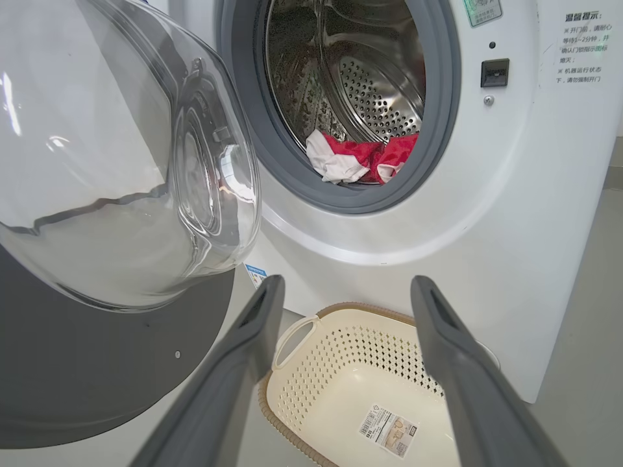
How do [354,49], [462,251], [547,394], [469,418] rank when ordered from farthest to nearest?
[354,49] → [547,394] → [462,251] → [469,418]

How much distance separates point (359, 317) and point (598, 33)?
0.457 meters

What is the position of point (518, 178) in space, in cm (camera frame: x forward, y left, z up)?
(29.1, -19.6, 5.3)

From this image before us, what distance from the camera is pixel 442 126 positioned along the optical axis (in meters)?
0.328

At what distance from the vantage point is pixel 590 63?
0.722 feet

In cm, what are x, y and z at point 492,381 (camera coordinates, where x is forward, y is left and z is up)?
(6.2, -3.8, -3.1)

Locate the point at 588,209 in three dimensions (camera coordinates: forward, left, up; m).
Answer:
(0.265, -0.249, 0.023)

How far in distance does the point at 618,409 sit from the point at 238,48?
2.524 ft

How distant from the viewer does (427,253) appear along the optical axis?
403mm

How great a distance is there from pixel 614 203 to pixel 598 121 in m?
0.872

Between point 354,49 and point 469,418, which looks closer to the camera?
point 469,418

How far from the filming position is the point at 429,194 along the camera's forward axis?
381 millimetres

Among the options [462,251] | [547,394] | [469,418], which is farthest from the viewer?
[547,394]

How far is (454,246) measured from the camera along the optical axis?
37.2 cm

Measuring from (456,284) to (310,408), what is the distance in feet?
1.115

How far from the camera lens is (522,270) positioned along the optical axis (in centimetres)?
33.4

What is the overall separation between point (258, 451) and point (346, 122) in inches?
28.96

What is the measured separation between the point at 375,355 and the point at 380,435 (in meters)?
0.134

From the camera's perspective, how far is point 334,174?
526mm

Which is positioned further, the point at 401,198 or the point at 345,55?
the point at 345,55

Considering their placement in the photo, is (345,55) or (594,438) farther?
(345,55)

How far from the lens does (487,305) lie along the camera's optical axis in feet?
1.272

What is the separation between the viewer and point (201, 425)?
6.1 cm
